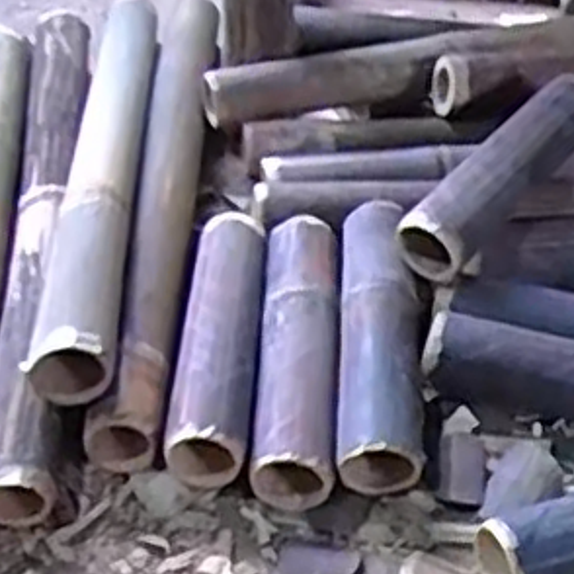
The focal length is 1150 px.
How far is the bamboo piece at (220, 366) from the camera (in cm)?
90.1
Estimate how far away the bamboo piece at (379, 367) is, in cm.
88.9
